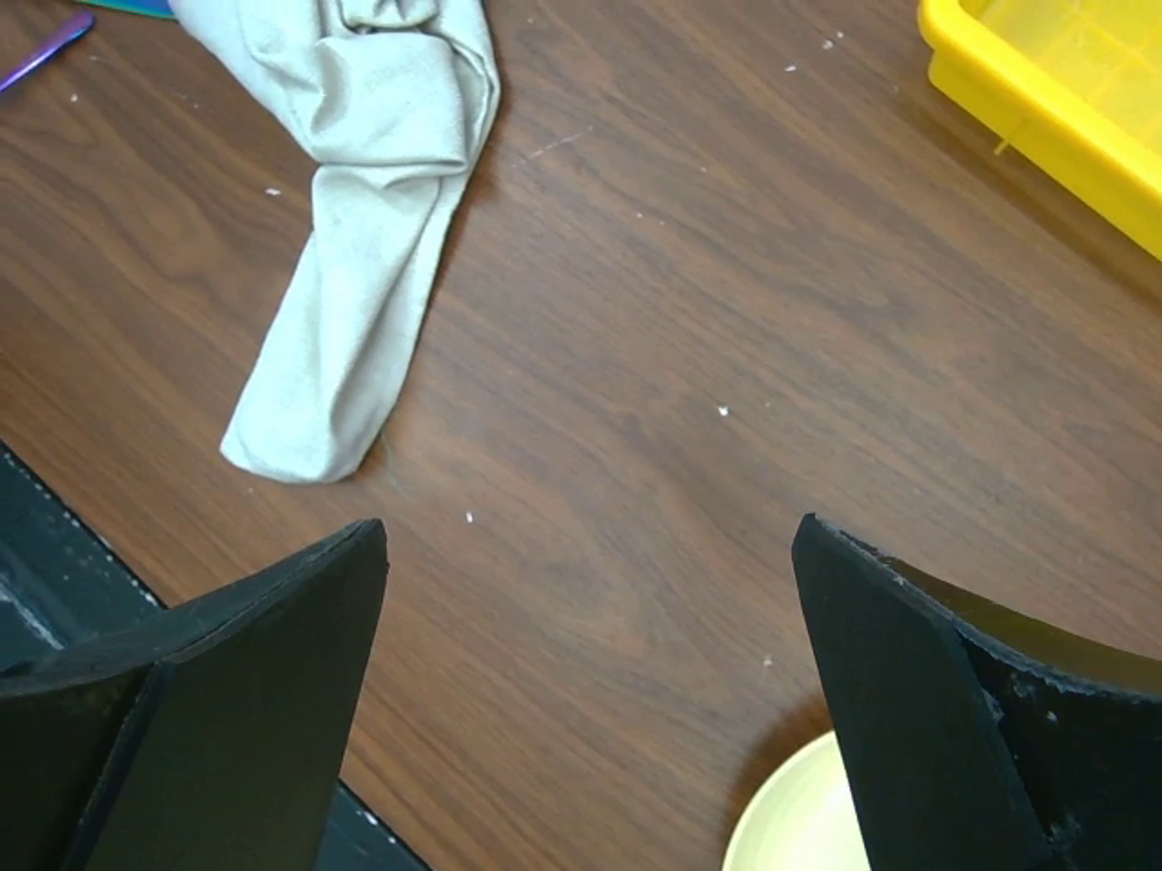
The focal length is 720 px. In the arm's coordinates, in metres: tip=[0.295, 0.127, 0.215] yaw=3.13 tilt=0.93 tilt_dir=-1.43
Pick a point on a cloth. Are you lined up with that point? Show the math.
Cloth: at (385, 89)
Spot straight below the gripper: (677, 497)
Offset right in the image ≈ -0.134 m
Offset up in the image ≈ 0.194 m
Image right, in the arm's axes = (cos(yaw), sin(yaw)) = (cos(3.13), sin(3.13)) = (-1.000, 0.012)
Image up, in the arm's axes = (-sin(yaw), cos(yaw)) = (-0.012, -1.000)
Move = offset right · image right + offset up · image up = -0.134 · (-1.000, 0.012) + 0.194 · (-0.012, -1.000) = (0.132, -0.196) m
New position = tip + move = (0.295, 0.127) + (0.132, -0.196) = (0.427, -0.069) m
Length of the move = √(0.132² + (-0.196)²) = 0.236 m
Lined up (within 0.02 m)? 0.236 ≥ 0.02, so no
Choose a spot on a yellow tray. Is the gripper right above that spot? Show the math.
Yellow tray: at (1026, 77)
Spot straight below the gripper: (677, 497)
Offset right in the image ≈ 0.135 m
Offset up in the image ≈ 0.159 m
Image right, in the arm's axes = (cos(yaw), sin(yaw)) = (cos(3.13), sin(3.13)) = (-1.000, 0.012)
Image up, in the arm's axes = (-sin(yaw), cos(yaw)) = (-0.012, -1.000)
Move = offset right · image right + offset up · image up = 0.135 · (-1.000, 0.012) + 0.159 · (-0.012, -1.000) = (-0.137, -0.157) m
New position = tip + move = (0.295, 0.127) + (-0.137, -0.157) = (0.158, -0.030) m
Length of the move = √((-0.137)² + (-0.157)²) = 0.208 m
Lined up (within 0.02 m)? 0.208 ≥ 0.02, so no
